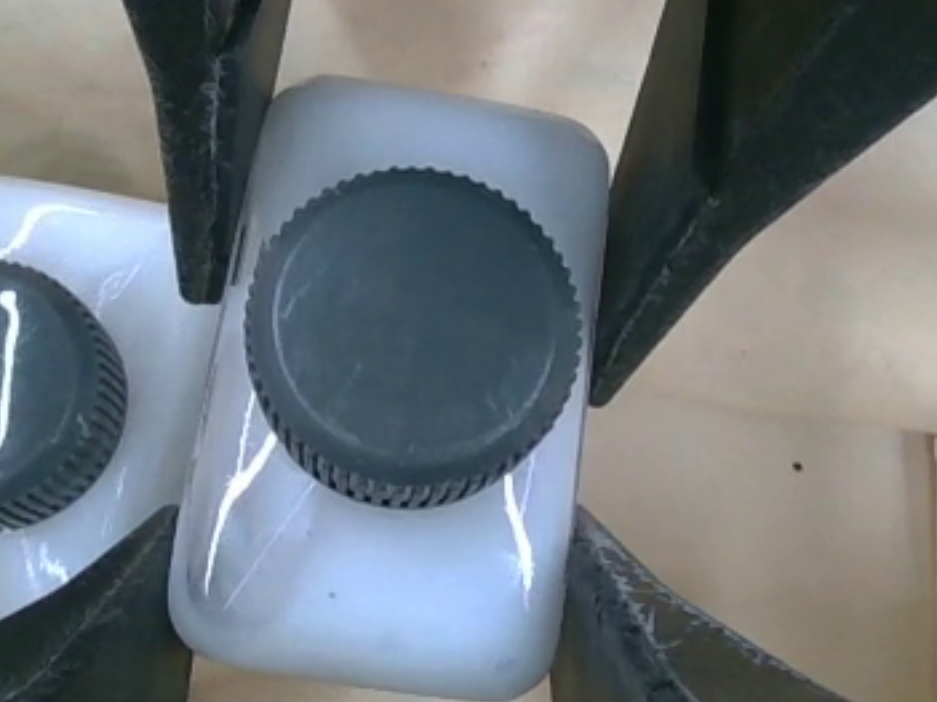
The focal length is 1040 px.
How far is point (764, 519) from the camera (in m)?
0.313
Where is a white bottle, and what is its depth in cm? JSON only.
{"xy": [348, 415], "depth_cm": 10.1}
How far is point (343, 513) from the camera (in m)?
0.116
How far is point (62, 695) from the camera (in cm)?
8.8
